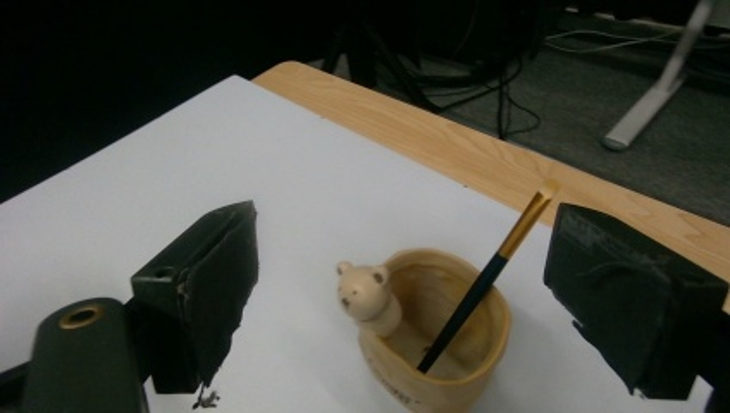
Point (481, 308) has a depth from the camera of 21.2 cm.
Looking through the camera, the dark gold-tipped brush at pixel (481, 279) is about 19.0 cm away.
Along the camera's viewing axis, point (636, 109) is 124.7 cm out.
The scene depth at point (553, 112) is 136.8 cm.
From the look of it, point (278, 386) is 24.9 cm from the camera.
From the viewpoint of this photo, point (147, 293) is 6.2 cm away.
